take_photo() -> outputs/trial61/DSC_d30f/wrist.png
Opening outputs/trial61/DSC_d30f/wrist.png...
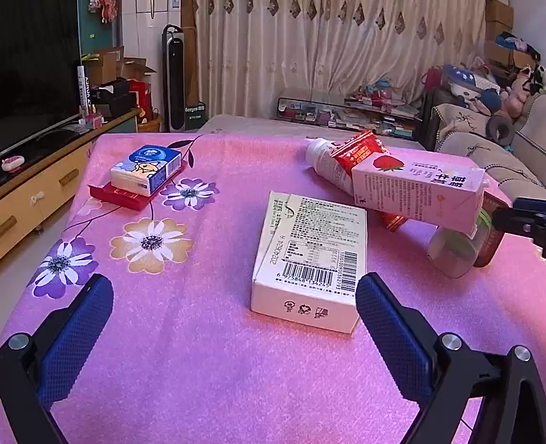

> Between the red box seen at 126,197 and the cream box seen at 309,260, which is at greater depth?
red box
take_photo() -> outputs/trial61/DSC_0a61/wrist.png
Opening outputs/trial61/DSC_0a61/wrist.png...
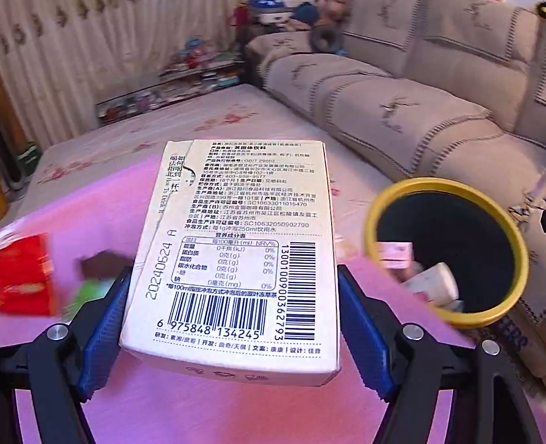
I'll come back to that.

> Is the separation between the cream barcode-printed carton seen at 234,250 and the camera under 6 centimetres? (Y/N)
N
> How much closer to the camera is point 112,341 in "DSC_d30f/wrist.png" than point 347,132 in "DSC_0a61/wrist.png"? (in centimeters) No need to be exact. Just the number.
109
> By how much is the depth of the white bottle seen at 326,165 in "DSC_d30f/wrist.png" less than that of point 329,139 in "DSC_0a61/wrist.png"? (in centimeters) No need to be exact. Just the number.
108
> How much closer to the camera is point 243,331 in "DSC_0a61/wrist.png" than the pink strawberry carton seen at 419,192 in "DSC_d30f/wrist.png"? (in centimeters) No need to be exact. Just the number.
13
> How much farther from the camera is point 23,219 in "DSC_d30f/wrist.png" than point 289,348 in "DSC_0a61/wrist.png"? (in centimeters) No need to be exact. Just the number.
94
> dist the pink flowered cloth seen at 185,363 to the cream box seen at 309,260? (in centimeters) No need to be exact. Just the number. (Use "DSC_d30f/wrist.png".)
10
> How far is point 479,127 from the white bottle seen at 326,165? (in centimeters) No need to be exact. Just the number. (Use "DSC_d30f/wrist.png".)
202
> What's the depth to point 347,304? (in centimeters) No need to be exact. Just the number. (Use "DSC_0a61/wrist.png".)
10
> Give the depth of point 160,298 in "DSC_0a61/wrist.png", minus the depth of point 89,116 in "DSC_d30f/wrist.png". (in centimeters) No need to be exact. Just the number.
-135
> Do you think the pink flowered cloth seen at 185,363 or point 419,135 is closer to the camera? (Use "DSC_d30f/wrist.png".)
pink flowered cloth seen at 185,363
